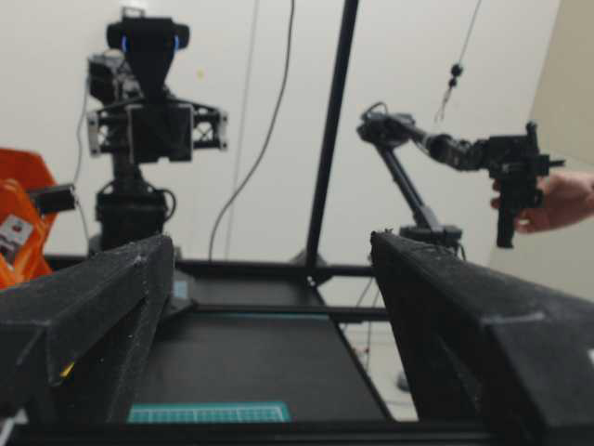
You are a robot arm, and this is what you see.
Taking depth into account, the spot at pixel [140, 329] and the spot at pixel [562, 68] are 78.9 in apart.
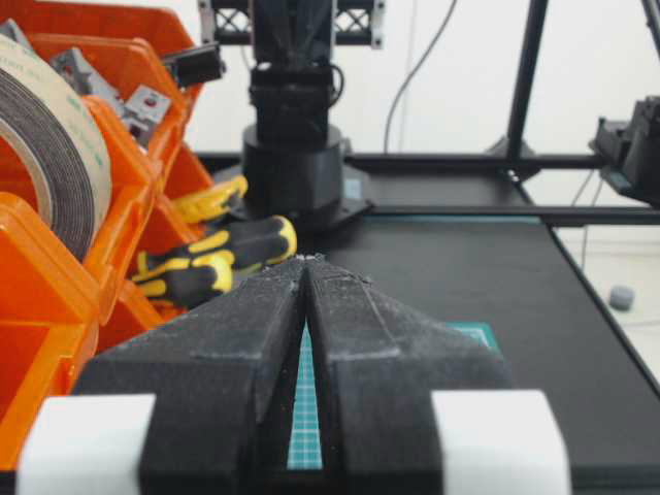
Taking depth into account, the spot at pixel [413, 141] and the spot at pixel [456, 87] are 6.8 in apart.
